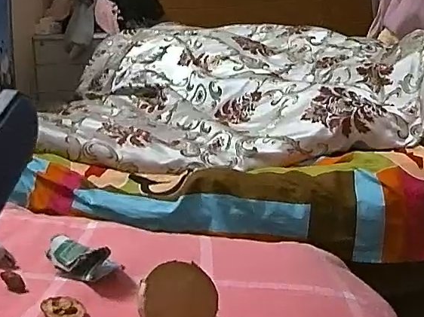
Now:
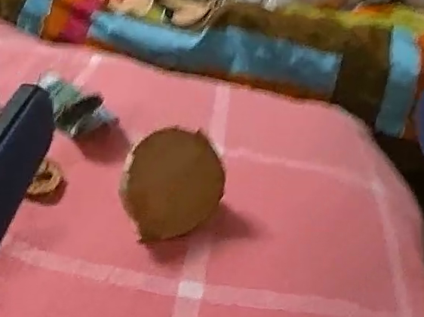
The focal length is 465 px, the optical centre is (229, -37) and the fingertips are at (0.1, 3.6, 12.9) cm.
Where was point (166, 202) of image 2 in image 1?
[175, 316]
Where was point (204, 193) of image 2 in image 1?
[204, 307]
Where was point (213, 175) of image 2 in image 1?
[209, 294]
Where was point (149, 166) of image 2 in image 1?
[158, 289]
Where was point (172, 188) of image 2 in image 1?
[179, 304]
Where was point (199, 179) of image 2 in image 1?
[199, 297]
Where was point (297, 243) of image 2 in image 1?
out of view
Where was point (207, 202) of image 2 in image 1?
[207, 315]
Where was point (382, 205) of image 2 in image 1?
[355, 309]
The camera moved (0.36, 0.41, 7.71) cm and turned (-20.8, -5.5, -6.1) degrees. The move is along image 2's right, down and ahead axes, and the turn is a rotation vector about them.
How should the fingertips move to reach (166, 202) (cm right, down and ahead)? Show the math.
Match in image 1: (175, 316)
Lens distortion: too large to triangulate
Depth ≈ 17.7 cm
Right of the camera ≈ -2.7 cm
Down from the camera ≈ 10.1 cm
From the fingertips = (right, down, depth) − fingertips = (-2.7, 10.1, 17.7) − (0.1, 3.6, 12.9) = (-2.8, 6.5, 4.8) cm
Between the fingers? no
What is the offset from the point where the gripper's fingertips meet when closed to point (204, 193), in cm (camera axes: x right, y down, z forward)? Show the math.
Match in image 1: (204, 307)
Lens distortion: too large to triangulate
Depth ≈ 18.5 cm
Right of the camera ≈ -1.1 cm
Down from the camera ≈ 10.0 cm
From the fingertips = (right, down, depth) − fingertips = (-1.1, 10.0, 18.5) − (0.1, 3.6, 12.9) = (-1.2, 6.4, 5.6) cm
Between the fingers? no
